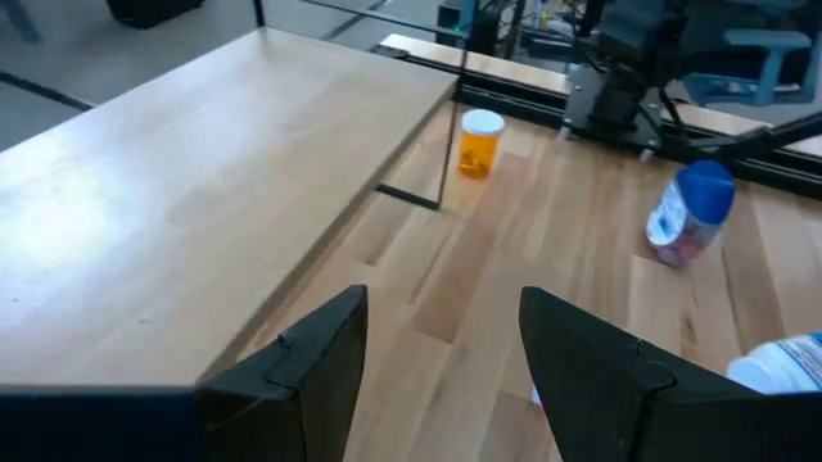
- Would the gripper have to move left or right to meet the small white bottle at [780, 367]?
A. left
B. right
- B.
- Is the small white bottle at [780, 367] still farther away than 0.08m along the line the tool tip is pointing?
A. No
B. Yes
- B.
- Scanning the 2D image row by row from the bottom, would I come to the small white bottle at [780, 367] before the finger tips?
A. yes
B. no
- A.
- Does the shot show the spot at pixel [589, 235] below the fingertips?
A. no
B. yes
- A.
